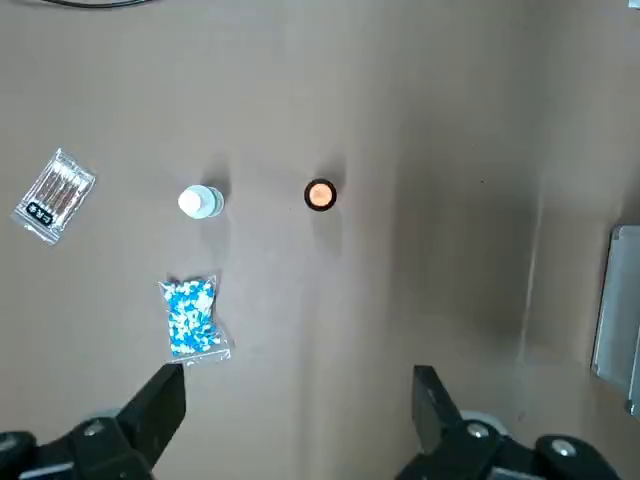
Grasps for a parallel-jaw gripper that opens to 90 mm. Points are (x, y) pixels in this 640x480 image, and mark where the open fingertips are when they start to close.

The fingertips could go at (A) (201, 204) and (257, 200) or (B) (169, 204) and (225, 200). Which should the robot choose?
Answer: B

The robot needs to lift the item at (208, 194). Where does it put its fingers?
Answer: [[197, 178], [198, 224]]

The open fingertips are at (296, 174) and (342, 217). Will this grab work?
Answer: Yes

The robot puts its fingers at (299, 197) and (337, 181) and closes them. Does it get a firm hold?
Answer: Yes

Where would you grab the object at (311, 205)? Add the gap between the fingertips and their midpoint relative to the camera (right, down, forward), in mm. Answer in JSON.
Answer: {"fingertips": [[303, 178], [336, 211]], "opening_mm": 65, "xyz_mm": [-2, -71, 549]}

